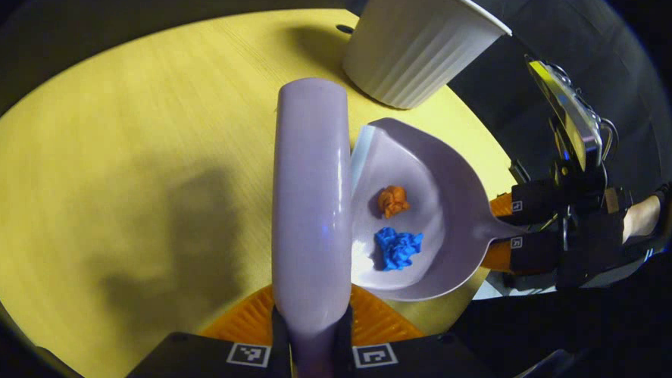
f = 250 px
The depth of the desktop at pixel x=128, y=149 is 17 centimeters.
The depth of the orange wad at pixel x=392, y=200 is 24 centimeters.
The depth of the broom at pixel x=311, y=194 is 11 centimeters.
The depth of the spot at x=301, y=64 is 29 centimeters.
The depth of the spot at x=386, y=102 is 32 centimeters.
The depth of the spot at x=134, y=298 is 13 centimeters.
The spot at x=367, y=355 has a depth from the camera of 7 centimeters.
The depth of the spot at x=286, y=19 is 33 centimeters.
